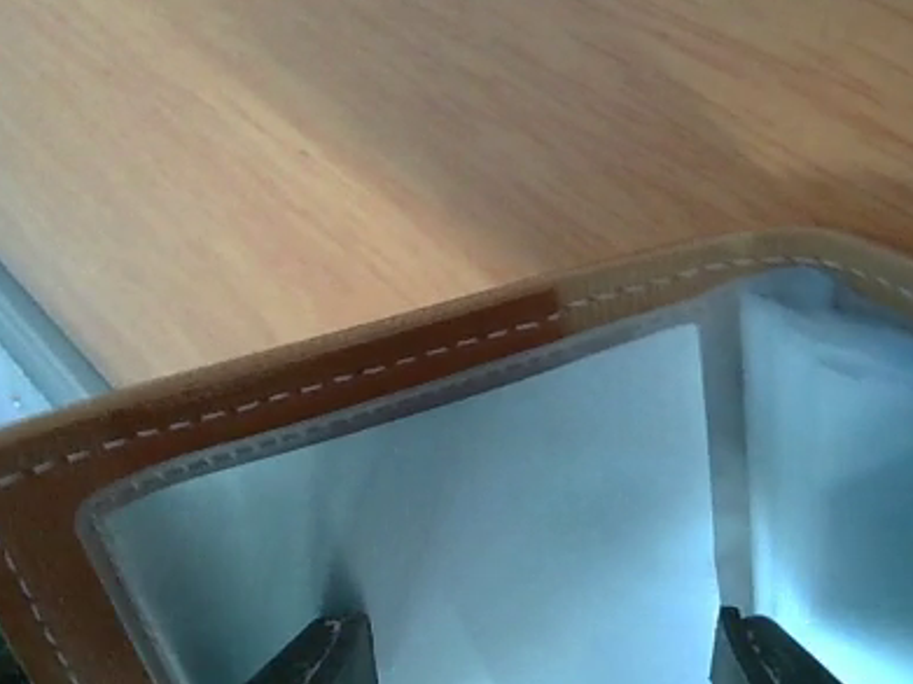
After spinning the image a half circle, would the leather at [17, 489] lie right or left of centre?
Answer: right
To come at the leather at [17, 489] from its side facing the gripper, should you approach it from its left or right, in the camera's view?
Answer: right
